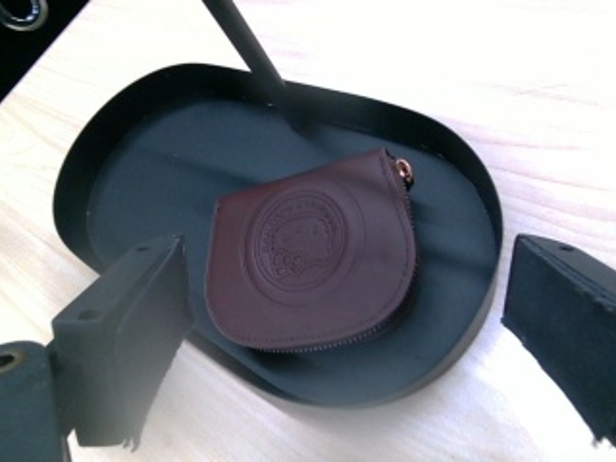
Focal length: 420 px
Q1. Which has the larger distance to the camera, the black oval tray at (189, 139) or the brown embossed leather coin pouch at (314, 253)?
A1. black oval tray

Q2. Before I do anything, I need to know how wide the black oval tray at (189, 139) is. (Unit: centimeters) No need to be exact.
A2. 16

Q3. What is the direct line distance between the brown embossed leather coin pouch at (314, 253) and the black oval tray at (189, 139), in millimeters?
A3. 165

